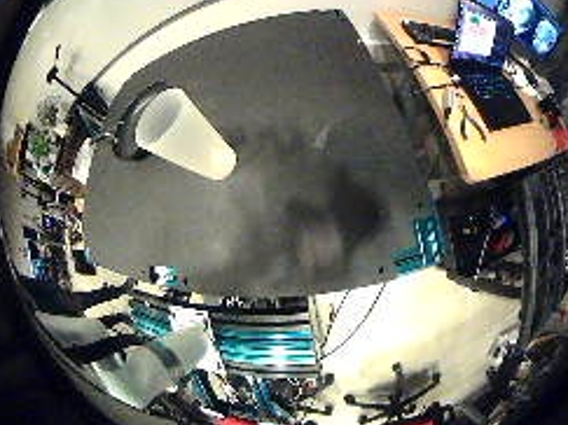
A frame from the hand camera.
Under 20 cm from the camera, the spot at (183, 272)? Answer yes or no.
No
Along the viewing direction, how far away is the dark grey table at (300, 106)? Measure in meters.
0.337
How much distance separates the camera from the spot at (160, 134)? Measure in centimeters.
23.6
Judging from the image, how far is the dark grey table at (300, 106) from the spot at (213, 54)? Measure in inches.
17.2
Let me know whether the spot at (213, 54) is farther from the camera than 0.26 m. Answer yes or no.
Yes
